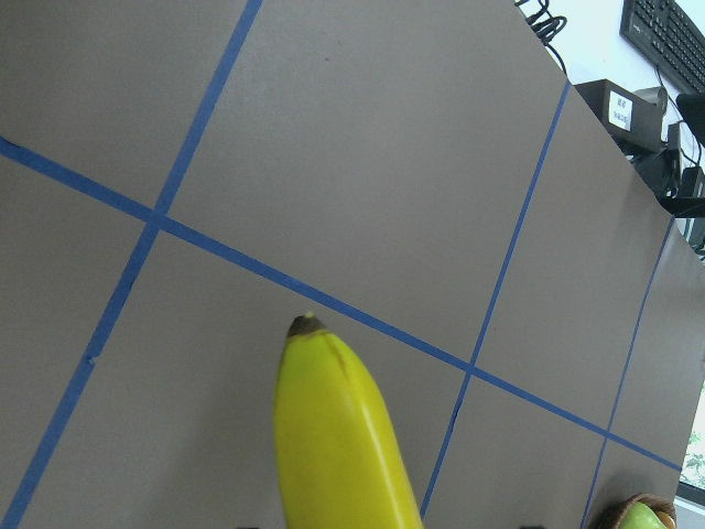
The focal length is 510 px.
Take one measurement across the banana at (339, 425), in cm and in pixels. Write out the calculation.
Real size ≈ 3.7 cm
Opposite edges: (274, 438), (388, 416)
Size in the image = √((388 − 274)² + (438 − 416)²) = 116 px
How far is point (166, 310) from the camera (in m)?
0.370
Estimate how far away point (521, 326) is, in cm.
65.1
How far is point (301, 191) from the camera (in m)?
0.431
